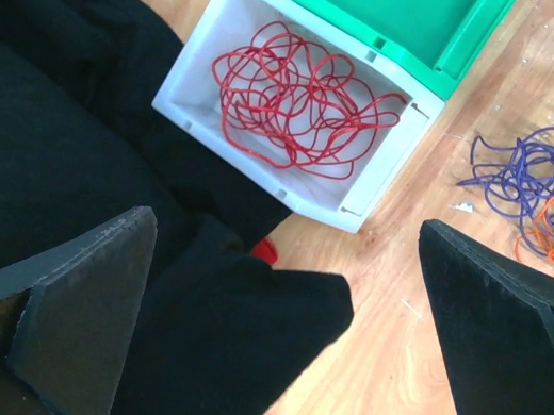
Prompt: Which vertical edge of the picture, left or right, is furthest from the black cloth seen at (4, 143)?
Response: right

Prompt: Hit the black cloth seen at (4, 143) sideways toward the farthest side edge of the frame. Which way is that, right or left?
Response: right

